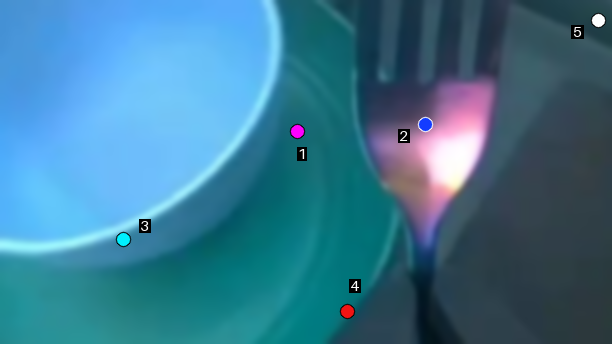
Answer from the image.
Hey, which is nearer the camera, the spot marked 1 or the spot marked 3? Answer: The spot marked 3, I think.
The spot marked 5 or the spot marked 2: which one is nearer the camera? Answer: The spot marked 2 is closest.
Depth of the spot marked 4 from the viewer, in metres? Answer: Close to 0.225 m.
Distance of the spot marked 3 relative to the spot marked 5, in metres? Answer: Close to 0.246 m.
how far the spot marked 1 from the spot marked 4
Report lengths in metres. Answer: Roughly 0.092 m in a straight line.
